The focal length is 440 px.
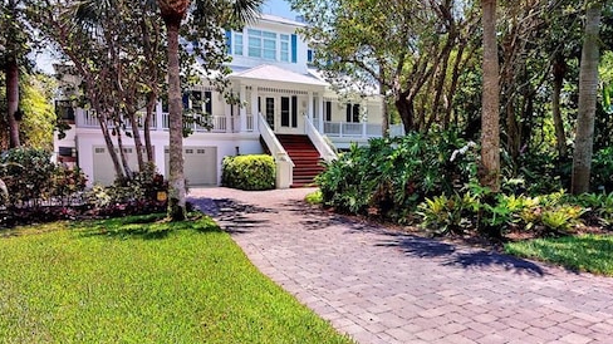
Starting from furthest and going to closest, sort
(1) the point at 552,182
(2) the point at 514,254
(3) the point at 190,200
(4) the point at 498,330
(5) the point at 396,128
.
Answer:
1. (5) the point at 396,128
2. (3) the point at 190,200
3. (1) the point at 552,182
4. (2) the point at 514,254
5. (4) the point at 498,330

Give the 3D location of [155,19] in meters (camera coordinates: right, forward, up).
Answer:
(-4.45, 13.46, 4.49)

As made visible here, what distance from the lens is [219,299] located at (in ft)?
16.4

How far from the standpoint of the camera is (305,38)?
54.9 ft

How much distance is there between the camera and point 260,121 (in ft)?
75.0

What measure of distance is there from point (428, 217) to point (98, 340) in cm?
723

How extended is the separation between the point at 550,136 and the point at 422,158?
10562 millimetres

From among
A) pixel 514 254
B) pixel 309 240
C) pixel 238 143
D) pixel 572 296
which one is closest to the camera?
pixel 572 296

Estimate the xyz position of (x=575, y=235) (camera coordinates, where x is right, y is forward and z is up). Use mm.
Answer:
(5288, 8460, -1245)

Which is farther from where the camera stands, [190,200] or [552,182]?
[190,200]

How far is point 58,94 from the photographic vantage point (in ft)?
69.0

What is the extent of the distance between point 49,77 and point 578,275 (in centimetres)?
2067

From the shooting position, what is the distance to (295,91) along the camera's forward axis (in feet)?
80.2

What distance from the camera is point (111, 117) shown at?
1561cm

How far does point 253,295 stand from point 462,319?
234 cm

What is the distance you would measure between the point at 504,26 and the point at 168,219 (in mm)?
10660

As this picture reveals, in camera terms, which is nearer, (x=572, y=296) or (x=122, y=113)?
(x=572, y=296)

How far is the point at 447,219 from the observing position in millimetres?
9137

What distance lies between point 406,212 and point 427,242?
231cm

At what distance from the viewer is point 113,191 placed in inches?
521

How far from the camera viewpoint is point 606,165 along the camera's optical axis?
11559mm

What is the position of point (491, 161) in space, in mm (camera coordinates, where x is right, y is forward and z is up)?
(3606, 8502, 204)

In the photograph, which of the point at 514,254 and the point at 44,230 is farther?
the point at 44,230
